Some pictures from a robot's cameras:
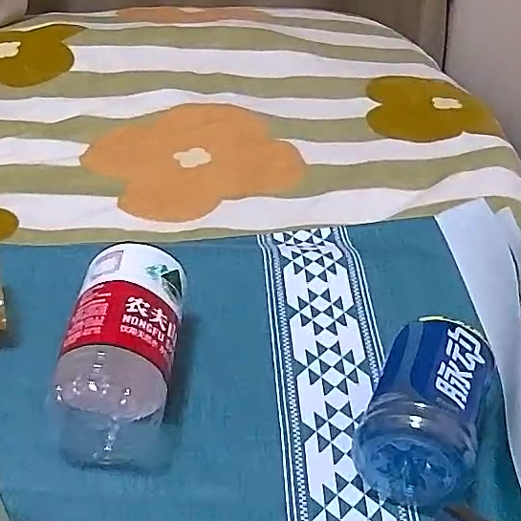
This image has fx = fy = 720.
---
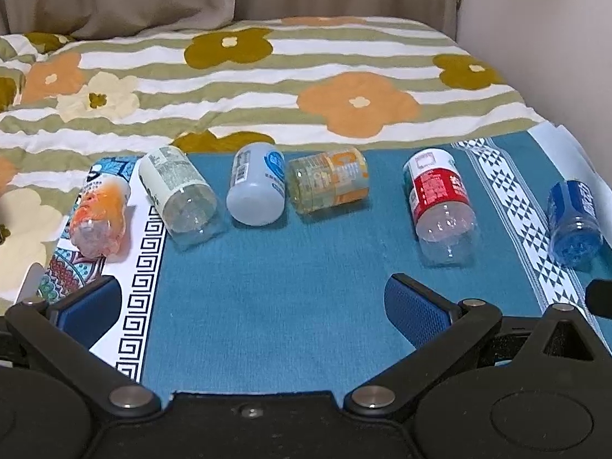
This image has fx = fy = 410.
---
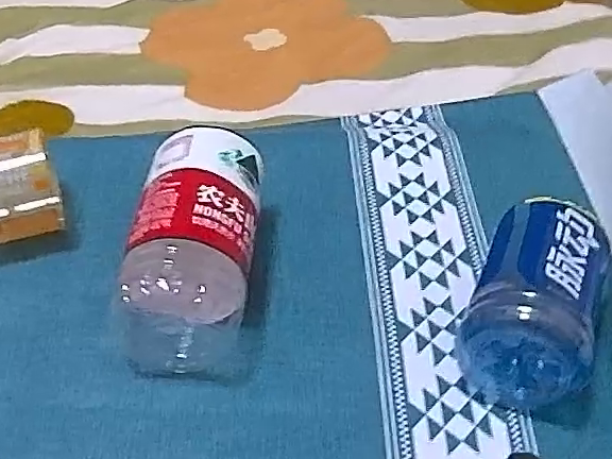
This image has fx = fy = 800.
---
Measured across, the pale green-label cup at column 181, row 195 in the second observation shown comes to 6.0 centimetres.
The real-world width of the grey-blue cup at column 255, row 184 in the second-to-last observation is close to 5.7 centimetres.
